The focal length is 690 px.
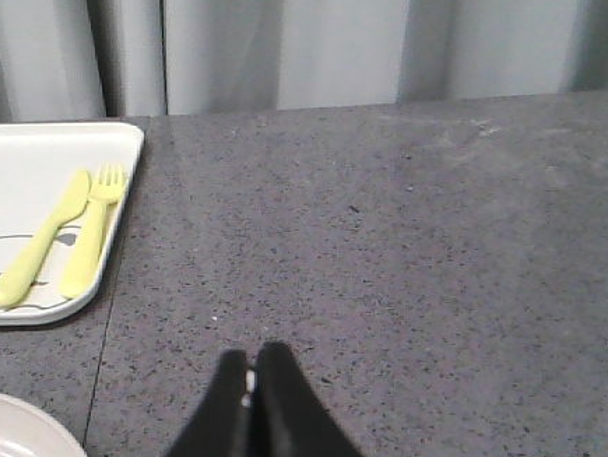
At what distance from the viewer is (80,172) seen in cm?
54.5

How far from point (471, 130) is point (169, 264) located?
1.044 feet

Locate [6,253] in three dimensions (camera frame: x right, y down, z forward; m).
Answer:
(-0.202, 0.017, 0.457)

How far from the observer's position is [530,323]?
1.353 ft

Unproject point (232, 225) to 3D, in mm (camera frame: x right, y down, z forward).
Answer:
(-52, -2, 497)

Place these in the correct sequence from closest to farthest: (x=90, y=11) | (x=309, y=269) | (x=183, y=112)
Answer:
(x=309, y=269)
(x=90, y=11)
(x=183, y=112)

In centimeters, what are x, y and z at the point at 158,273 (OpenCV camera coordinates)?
(-9.5, 2.9, 44.7)

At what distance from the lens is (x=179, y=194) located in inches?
20.95

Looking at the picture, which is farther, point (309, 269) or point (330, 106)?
point (330, 106)

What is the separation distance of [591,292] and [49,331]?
1.072 ft

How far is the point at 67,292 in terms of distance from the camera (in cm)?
41.7

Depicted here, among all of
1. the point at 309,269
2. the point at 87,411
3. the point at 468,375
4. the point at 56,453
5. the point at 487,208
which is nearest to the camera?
the point at 56,453

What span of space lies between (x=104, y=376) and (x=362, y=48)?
1.394 feet

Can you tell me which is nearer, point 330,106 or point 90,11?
point 90,11

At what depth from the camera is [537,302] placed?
0.43 m

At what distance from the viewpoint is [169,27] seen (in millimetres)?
626

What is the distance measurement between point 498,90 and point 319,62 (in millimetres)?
187

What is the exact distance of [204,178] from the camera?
21.91 inches

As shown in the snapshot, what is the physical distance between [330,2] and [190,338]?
1.270 ft

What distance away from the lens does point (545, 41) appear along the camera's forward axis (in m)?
0.69

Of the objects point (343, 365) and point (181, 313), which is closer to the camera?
point (343, 365)

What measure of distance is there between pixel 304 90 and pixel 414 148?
0.15 metres

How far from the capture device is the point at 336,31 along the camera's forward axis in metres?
0.67
